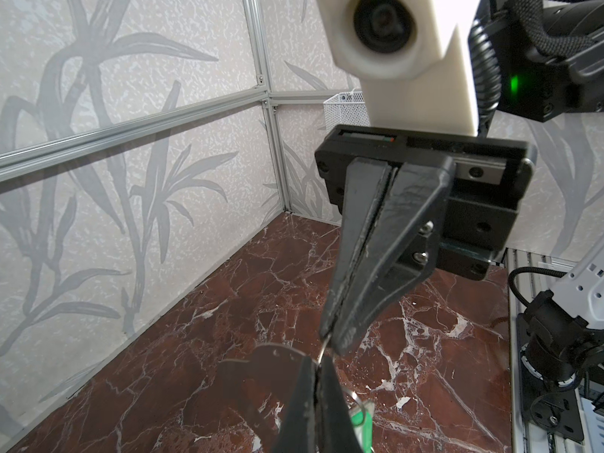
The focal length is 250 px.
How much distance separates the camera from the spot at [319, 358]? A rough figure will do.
The camera is 0.09m from the spot at [319, 358].
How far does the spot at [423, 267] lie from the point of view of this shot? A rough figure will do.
Approximately 0.13m.
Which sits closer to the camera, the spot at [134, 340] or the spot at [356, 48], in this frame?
It's the spot at [356, 48].
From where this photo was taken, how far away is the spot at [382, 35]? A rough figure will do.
That's 0.08m.
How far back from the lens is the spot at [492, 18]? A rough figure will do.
Maybe 0.15m.
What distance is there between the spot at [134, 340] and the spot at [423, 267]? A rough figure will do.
They're about 0.70m apart.
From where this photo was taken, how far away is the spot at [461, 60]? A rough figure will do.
Somewhere near 0.08m.
